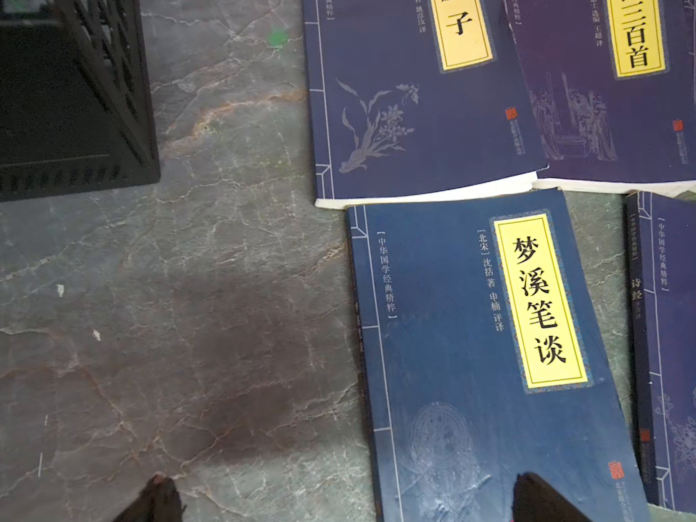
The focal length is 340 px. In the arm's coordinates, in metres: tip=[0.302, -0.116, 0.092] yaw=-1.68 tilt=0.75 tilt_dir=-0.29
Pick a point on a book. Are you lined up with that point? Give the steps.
Book: pixel (494, 401)
Where the gripper would land if lowered straight down: (320, 449)
Error right in the image: about 0.091 m
Error up in the image: about 0.022 m
Image right, in the arm's axes = (cos(yaw), sin(yaw)) = (cos(-1.68), sin(-1.68)) = (-0.109, -0.994)
Image up, in the arm's axes = (-sin(yaw), cos(yaw)) = (0.994, -0.109)
Move = error right * image right + error up * image up = 0.091 * (-0.109, -0.994) + 0.022 * (0.994, -0.109) = (0.012, -0.093) m
New position = tip + move = (0.302, -0.116) + (0.012, -0.093) = (0.314, -0.209) m
Distance to move = sqrt(0.012^2 + (-0.093)^2) = 0.094 m
Lined up (within 0.02 m)? 0.094 >= 0.02, so no
